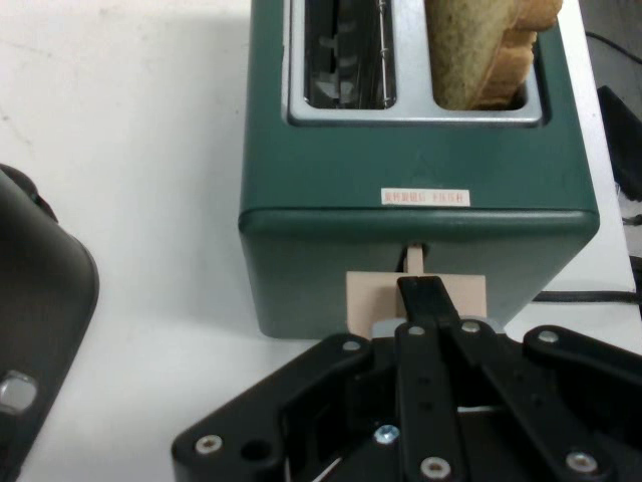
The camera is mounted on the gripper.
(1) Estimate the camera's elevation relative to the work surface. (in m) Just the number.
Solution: 0.336
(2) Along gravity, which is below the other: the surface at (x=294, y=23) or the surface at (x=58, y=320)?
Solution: surface at (x=58, y=320)
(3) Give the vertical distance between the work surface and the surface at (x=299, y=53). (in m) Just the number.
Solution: 0.155
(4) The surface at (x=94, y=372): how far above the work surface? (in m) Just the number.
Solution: 0.000
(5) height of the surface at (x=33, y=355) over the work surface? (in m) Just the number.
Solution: 0.044
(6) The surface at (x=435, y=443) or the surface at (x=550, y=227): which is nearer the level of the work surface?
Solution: surface at (x=550, y=227)
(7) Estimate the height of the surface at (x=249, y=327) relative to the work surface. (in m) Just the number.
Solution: 0.000
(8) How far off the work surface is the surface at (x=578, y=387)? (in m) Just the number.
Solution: 0.194
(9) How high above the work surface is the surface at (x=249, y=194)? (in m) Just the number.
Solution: 0.152
